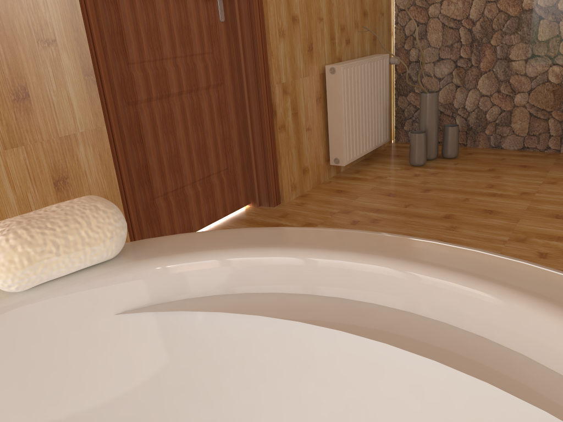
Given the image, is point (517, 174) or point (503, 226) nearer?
point (503, 226)

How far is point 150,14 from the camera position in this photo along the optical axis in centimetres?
202

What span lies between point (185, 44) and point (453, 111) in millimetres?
2114

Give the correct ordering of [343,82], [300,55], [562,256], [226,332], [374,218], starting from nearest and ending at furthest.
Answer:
[226,332], [562,256], [374,218], [300,55], [343,82]

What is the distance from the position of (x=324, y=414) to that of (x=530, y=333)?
28 centimetres

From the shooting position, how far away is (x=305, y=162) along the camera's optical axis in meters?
2.86

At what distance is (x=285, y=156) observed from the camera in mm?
2682

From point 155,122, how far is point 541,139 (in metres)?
2.52

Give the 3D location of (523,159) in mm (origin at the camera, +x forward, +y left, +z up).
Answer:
(3162, -1571, 337)

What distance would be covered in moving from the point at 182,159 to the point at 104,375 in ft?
5.80

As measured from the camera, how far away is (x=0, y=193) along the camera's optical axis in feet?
4.87

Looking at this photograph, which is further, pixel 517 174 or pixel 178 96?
pixel 517 174

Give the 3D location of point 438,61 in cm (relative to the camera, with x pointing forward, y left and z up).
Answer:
(344, -111, 106)

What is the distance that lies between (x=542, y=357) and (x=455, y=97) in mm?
3322

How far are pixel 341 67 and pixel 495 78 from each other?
1187 millimetres

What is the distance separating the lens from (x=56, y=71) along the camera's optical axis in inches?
61.8

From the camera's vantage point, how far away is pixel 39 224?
0.52 meters

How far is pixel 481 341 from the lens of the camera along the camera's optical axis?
1.54 ft

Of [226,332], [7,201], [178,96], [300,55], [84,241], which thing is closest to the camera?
[84,241]

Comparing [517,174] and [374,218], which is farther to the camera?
[517,174]

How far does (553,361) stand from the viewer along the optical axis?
0.42 m

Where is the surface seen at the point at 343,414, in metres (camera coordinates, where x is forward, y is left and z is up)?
(0.60, -0.08, -0.25)

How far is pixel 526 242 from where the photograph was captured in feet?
6.76
